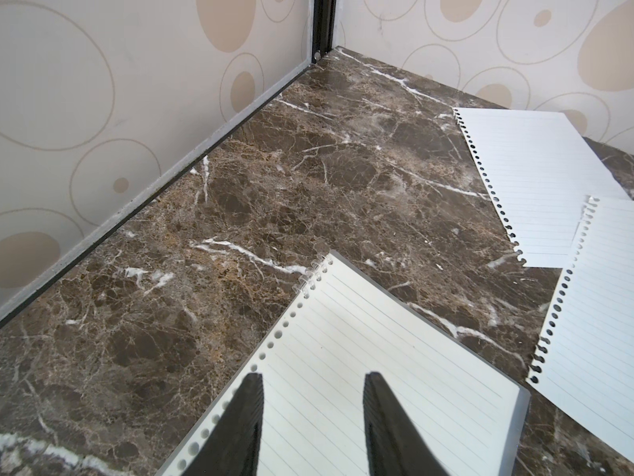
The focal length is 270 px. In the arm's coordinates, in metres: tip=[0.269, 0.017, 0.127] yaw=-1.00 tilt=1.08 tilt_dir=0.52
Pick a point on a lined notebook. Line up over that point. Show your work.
Lined notebook: at (613, 364)
Going straight down, the gripper lands at: (297, 412)
Offset right in the picture ≈ 0.262 m
Offset up in the picture ≈ 0.031 m
Picture right, in the arm's axes = (cos(yaw), sin(yaw)) = (cos(-1.00), sin(-1.00)) = (0.540, -0.841)
Picture up, in the arm's axes = (-sin(yaw), cos(yaw)) = (0.841, 0.540)
Move = offset right × picture right + offset up × picture up = 0.262 × (0.540, -0.841) + 0.031 × (0.841, 0.540) = (0.168, -0.204) m
New position = tip + move = (0.269, 0.017) + (0.168, -0.204) = (0.437, -0.187) m
Length of the move = √(0.168² + (-0.204)²) = 0.264 m
Already lined up (within 0.02 m)? 0.264 ≥ 0.02, so no
